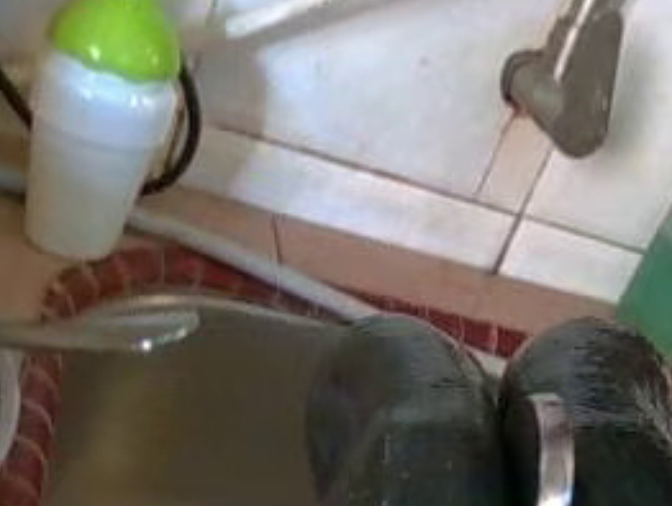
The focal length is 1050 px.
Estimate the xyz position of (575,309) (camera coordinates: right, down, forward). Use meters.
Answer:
(0.137, 0.033, 0.583)

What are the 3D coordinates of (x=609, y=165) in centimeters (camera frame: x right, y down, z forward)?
(15.2, -4.8, 57.2)

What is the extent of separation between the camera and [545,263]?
0.592m

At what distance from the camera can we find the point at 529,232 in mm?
582

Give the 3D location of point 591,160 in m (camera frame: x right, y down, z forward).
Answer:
(0.141, -0.051, 0.569)

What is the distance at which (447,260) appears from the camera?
0.578 meters

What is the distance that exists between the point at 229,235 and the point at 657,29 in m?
0.247

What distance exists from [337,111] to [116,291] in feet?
0.523

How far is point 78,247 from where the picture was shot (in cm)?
43.4

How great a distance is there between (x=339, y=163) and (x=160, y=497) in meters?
0.191

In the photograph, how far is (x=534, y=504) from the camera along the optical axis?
0.215ft

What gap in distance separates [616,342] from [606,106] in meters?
0.403

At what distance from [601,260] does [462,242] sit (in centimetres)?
8.7

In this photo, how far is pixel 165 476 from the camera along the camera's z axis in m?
0.486

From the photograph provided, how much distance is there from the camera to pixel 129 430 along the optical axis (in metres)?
0.456

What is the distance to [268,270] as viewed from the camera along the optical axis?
476mm

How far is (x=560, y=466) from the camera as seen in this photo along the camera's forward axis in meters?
0.068

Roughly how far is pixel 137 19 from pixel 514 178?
0.243m
